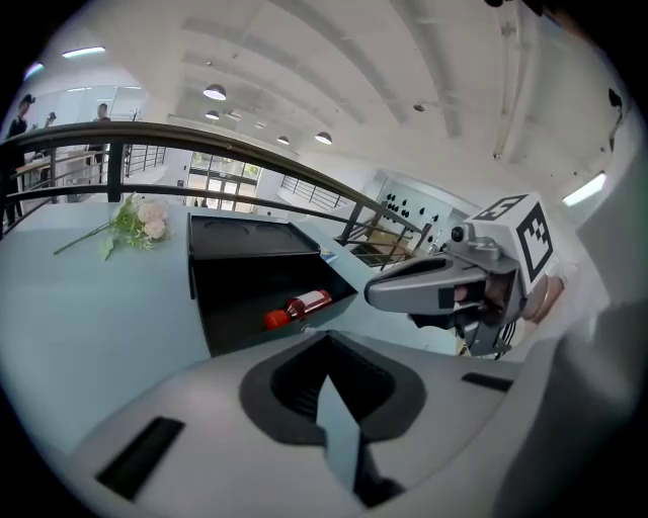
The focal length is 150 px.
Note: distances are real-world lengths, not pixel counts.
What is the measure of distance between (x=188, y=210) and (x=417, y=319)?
0.62 meters

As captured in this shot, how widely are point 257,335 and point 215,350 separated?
4.2 cm

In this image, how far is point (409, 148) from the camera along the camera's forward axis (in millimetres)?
3432

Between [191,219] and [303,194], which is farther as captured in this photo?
[303,194]

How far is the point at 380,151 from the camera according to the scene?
3978 mm

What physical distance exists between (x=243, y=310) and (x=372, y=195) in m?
6.23

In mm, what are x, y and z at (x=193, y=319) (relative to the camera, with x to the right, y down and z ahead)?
(-175, 79, 159)

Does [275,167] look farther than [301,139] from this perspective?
No

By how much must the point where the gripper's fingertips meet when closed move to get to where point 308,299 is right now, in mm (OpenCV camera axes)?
(-33, 5, 107)

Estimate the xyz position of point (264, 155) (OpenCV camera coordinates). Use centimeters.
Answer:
(-25.2, -43.5, 54.0)

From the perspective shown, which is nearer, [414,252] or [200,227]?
[200,227]

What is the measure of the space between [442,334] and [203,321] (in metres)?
0.53

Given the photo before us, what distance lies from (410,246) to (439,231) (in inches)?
182.69

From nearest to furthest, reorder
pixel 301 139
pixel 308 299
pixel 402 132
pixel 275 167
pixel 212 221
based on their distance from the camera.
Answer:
pixel 308 299 < pixel 212 221 < pixel 275 167 < pixel 402 132 < pixel 301 139

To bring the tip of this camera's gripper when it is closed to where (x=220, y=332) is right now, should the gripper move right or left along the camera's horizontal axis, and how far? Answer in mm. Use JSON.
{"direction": "left", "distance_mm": 148}

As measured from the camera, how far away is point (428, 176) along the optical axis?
11.059 ft

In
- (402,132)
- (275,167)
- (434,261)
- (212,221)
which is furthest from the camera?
(402,132)

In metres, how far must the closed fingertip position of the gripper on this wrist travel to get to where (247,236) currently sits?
0.24

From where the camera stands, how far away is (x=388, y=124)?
138.28 inches

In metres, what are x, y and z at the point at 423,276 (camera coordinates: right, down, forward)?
(0.087, 0.015, 0.122)

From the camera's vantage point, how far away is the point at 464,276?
0.10 meters

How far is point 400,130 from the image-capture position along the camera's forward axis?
3.37 m

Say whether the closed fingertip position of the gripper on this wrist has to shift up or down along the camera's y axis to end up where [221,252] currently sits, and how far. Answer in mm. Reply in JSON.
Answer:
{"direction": "up", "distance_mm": 64}

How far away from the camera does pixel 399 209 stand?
226.95 inches

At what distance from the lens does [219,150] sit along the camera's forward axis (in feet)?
1.40

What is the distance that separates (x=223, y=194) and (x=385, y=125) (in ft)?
17.43

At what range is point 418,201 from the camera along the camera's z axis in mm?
5239
